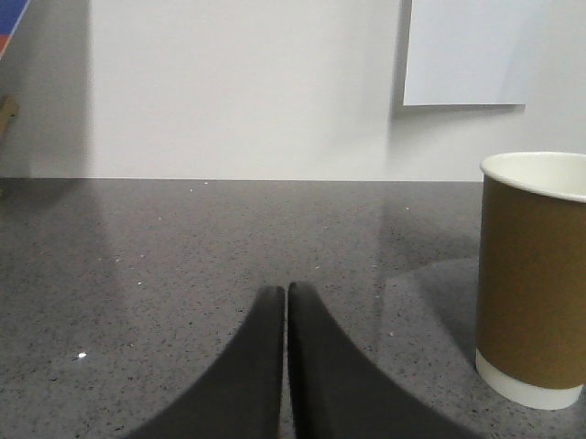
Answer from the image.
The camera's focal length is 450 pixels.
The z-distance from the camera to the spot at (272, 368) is 7.8 cm.
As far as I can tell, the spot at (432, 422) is 6.1 cm from the camera.
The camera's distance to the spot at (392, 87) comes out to 62.9 cm.
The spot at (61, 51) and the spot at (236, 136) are 25.7 cm apart.
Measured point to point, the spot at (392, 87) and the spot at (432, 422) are 61.2 cm apart.
